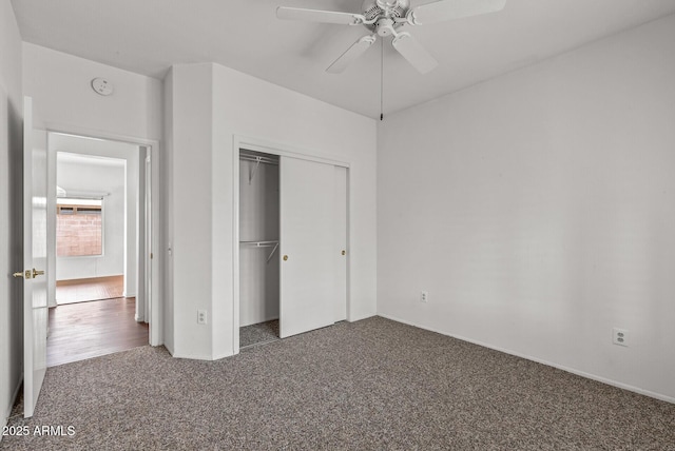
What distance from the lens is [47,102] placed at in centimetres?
264

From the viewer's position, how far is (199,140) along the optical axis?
2.92 m

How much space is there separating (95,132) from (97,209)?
18.2 ft

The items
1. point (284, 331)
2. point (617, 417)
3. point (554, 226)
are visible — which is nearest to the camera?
point (617, 417)

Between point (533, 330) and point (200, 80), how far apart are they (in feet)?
12.4

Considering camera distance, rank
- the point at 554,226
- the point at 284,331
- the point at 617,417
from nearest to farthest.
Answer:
the point at 617,417 → the point at 554,226 → the point at 284,331

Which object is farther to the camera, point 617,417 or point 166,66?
point 166,66

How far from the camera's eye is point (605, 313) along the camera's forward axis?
251cm

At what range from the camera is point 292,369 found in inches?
106

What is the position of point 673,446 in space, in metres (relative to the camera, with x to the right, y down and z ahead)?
(1.90, 1.25, 1.81)

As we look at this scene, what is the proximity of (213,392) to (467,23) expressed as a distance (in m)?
3.23

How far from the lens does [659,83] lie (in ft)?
7.52

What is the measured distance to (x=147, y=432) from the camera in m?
1.88

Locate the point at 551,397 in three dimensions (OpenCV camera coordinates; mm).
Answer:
(1519, 1226, 2275)

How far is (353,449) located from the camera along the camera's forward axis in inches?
68.4

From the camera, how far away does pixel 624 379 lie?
242 cm

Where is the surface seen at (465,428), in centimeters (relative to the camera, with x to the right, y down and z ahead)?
(77, 122, 193)

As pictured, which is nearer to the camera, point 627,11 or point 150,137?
point 627,11

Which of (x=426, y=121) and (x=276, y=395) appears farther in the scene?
(x=426, y=121)

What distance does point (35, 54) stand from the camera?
2586 mm

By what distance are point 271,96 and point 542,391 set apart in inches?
138

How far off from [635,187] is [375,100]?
252cm

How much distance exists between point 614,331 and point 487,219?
1.32m
